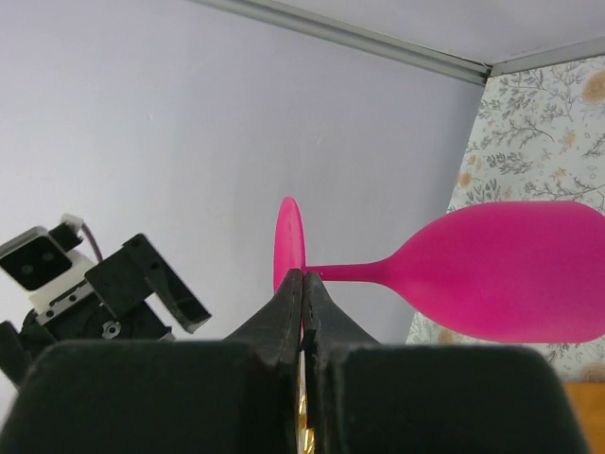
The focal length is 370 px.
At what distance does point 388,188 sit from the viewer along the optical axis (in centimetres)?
76.3

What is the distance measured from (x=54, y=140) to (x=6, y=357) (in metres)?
0.488

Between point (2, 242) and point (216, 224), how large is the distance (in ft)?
1.251

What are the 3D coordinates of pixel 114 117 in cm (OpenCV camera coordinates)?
(-33.3, -19.8, 64.0)

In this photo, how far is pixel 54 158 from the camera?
0.639m

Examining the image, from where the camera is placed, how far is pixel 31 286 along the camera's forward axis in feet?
1.000

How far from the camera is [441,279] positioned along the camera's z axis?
0.178 meters

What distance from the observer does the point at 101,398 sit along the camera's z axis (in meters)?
0.030

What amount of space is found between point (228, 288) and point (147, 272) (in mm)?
459

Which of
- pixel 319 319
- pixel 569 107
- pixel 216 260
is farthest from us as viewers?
pixel 216 260

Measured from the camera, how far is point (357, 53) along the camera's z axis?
0.683 m

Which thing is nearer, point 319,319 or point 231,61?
point 319,319

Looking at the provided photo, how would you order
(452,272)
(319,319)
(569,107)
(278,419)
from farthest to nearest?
(569,107) > (452,272) > (319,319) > (278,419)

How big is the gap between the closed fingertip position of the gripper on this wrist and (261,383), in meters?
0.109

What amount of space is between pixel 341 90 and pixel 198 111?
0.268 metres

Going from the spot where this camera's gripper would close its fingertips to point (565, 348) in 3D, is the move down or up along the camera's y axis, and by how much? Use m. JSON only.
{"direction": "down", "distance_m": 0.125}

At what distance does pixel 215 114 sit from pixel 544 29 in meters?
0.522

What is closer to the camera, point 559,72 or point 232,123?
point 559,72

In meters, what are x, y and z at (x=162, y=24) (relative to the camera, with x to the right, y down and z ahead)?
(-0.241, -0.348, 0.615)

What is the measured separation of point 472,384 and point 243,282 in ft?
2.467

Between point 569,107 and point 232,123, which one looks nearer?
point 569,107

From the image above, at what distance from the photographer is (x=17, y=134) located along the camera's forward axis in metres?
0.619

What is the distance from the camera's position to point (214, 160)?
2.260ft

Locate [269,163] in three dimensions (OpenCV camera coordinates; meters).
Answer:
(-0.069, -0.130, 0.708)

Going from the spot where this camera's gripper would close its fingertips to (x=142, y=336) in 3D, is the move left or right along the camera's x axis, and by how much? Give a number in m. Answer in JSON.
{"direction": "left", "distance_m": 0.143}

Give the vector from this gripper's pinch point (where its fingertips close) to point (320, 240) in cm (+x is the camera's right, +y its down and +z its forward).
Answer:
(3.2, 0.1, 61.9)

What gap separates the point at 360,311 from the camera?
32.23 inches
